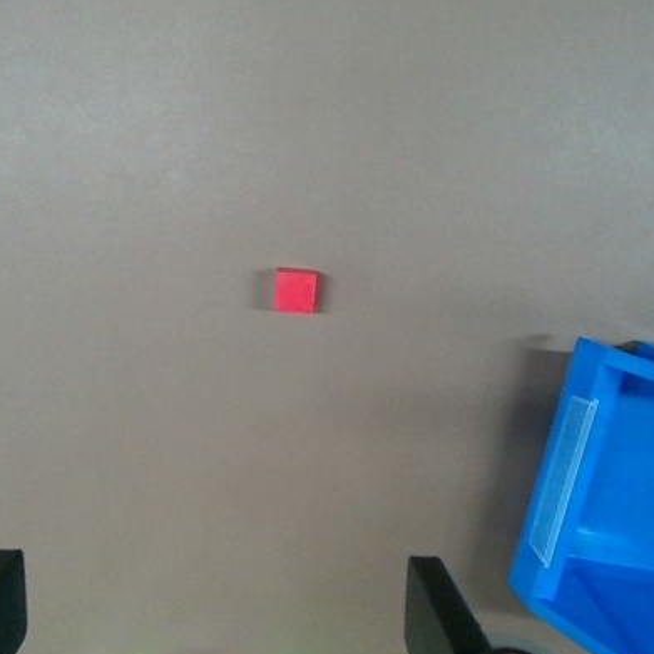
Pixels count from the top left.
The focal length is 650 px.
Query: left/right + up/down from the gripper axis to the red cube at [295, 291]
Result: 4.2 centimetres to the right, 7.9 centimetres up.
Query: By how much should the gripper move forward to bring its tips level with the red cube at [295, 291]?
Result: 40.8 centimetres.
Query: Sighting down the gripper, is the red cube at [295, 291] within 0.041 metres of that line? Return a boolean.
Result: False
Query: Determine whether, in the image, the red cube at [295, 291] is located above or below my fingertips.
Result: Above.
